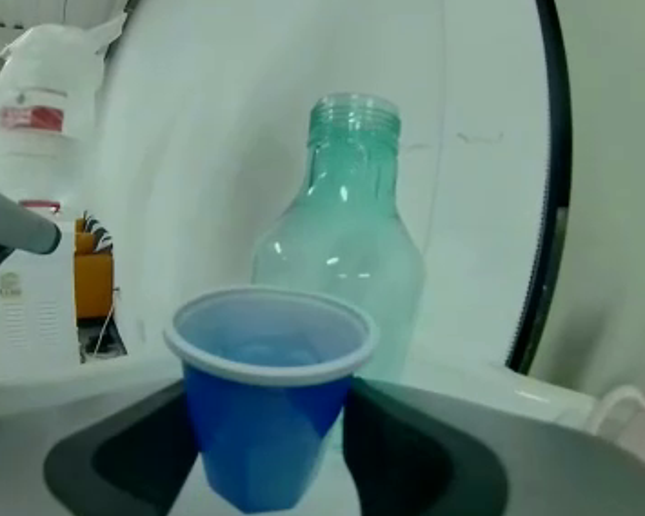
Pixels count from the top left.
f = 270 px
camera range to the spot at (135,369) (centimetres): 18.7
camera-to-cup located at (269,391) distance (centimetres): 6.7
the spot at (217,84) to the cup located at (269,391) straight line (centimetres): 65.9
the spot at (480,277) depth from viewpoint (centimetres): 24.1
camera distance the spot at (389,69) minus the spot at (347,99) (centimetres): 11.4
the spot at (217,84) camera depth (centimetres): 52.1
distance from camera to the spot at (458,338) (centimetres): 25.4
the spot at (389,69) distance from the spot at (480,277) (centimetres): 23.9
